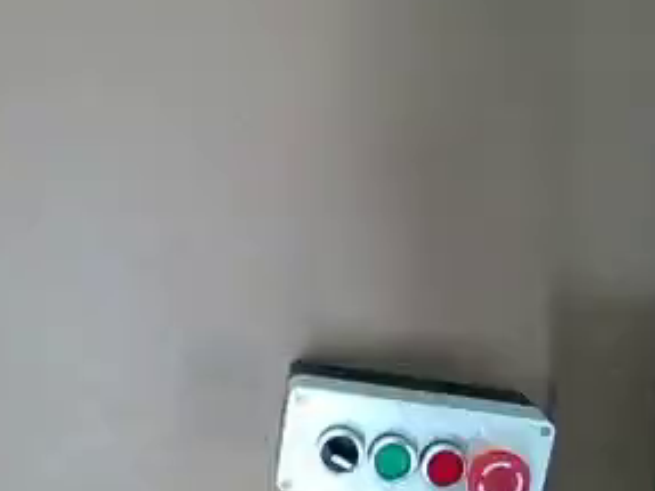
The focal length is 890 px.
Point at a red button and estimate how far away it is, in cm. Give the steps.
Pixel: (500, 478)
Opposite edges: (468, 480), (530, 480)
Span in pixels = 530 − 468 = 62 px
Actual span ≈ 3.8 cm
Depth = focal length × actual span ÷ span in pixels = 890 × 3.8 ÷ 62 = 54.5 cm
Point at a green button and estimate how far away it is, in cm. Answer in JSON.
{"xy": [393, 460], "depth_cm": 55.4}
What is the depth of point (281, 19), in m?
0.579
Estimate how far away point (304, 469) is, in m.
0.564
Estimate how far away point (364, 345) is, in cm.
62.0
